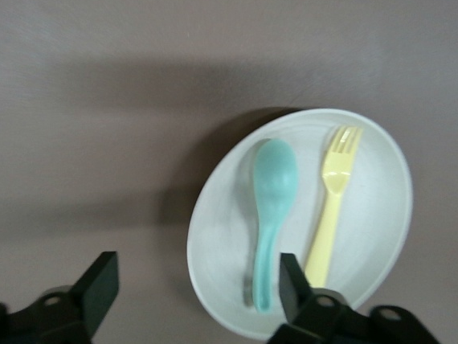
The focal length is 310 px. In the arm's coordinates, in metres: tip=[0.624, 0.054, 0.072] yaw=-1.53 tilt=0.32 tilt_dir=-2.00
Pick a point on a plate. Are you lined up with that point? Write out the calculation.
Plate: pixel (374, 215)
Going straight down, the gripper lands at: (175, 219)
Offset right in the image ≈ 0.180 m
Offset up in the image ≈ -0.020 m
Image right, in the arm's axes = (cos(yaw), sin(yaw)) = (cos(-1.53), sin(-1.53)) = (0.041, -0.999)
Image up, in the arm's axes = (-sin(yaw), cos(yaw)) = (0.999, 0.041)
Move = offset right · image right + offset up · image up = 0.180 · (0.041, -0.999) + (-0.020) · (0.999, 0.041) = (-0.013, -0.181) m
New position = tip + move = (0.624, 0.054) + (-0.013, -0.181) = (0.611, -0.127) m
Distance to move = √((-0.013)² + (-0.181)²) = 0.181 m
Lined up (within 0.02 m)? 0.181 ≥ 0.02, so no
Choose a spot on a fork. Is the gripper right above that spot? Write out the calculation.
Fork: pixel (339, 159)
Going straight down, the gripper lands at: (175, 219)
Offset right in the image ≈ 0.134 m
Offset up in the image ≈ 0.038 m
Image right, in the arm's axes = (cos(yaw), sin(yaw)) = (cos(-1.53), sin(-1.53)) = (0.041, -0.999)
Image up, in the arm's axes = (-sin(yaw), cos(yaw)) = (0.999, 0.041)
Move = offset right · image right + offset up · image up = 0.134 · (0.041, -0.999) + 0.038 · (0.999, 0.041) = (0.043, -0.132) m
New position = tip + move = (0.624, 0.054) + (0.043, -0.132) = (0.667, -0.078) m
Distance to move = √(0.043² + (-0.132)²) = 0.139 m
Lined up (within 0.02 m)? 0.139 ≥ 0.02, so no
